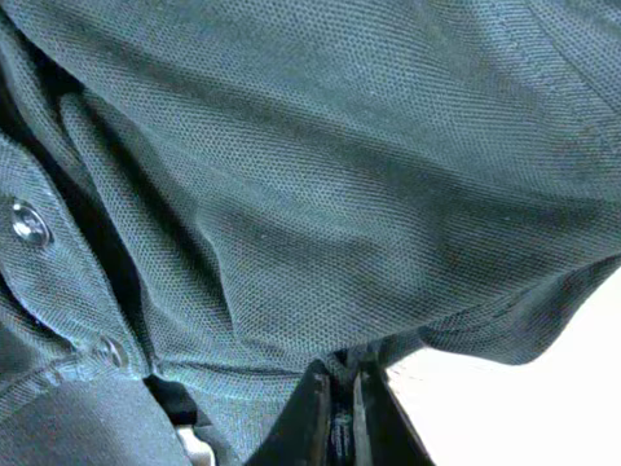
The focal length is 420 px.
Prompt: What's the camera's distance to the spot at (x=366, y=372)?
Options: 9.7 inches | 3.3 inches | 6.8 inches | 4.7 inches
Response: 3.3 inches

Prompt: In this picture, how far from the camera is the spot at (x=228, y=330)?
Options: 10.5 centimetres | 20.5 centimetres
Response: 10.5 centimetres

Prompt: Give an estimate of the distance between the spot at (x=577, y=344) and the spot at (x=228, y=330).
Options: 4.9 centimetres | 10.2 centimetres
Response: 10.2 centimetres

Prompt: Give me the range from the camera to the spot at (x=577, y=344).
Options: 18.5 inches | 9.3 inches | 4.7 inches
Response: 4.7 inches

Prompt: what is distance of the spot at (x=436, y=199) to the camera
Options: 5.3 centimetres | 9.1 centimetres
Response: 9.1 centimetres

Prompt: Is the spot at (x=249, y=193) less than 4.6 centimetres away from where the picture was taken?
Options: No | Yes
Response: No

